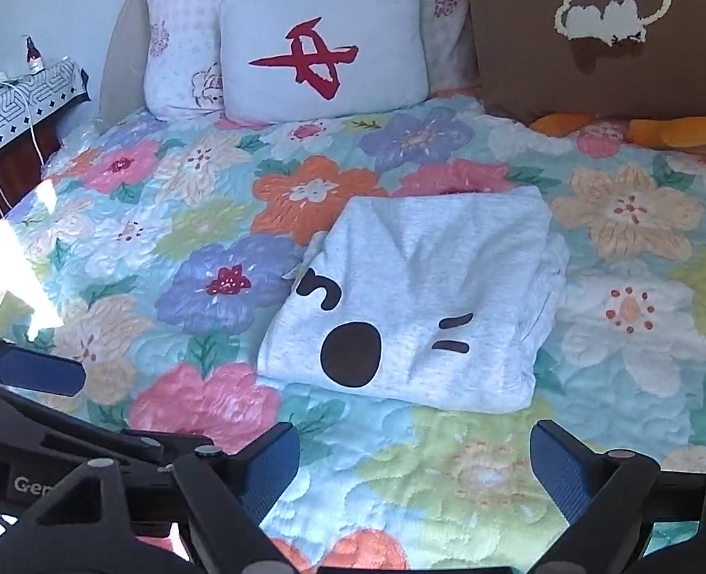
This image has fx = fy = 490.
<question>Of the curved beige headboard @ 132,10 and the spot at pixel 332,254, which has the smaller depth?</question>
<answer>the spot at pixel 332,254</answer>
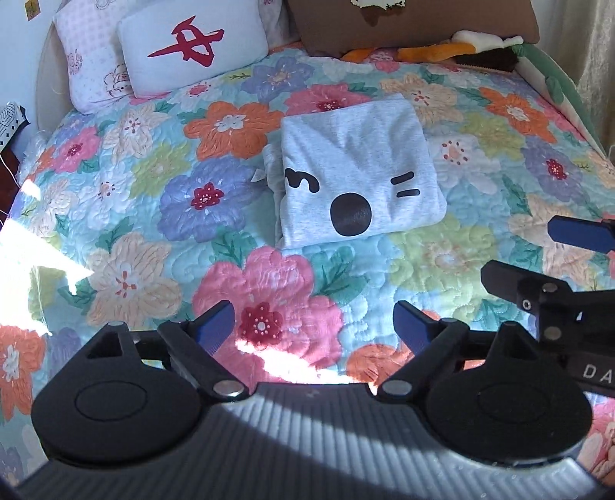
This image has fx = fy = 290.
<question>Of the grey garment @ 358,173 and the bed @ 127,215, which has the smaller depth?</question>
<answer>the grey garment</answer>
